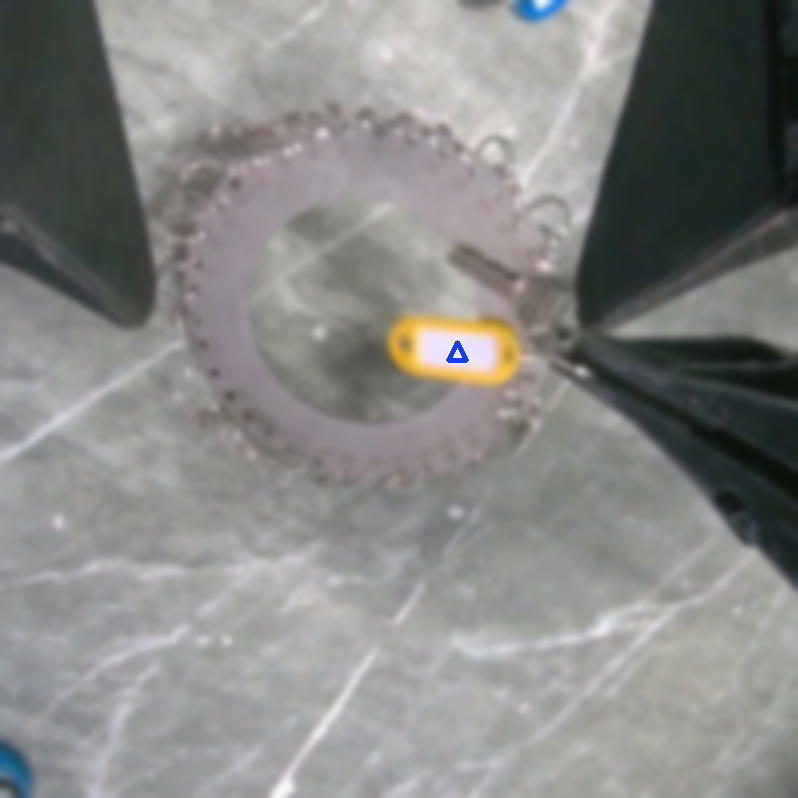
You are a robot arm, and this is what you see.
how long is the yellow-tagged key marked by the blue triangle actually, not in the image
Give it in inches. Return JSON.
{"result_in": 1.9}
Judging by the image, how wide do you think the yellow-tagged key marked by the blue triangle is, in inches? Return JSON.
{"result_in": 0.8}
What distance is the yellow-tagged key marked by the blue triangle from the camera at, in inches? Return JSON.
{"result_in": 10.2}
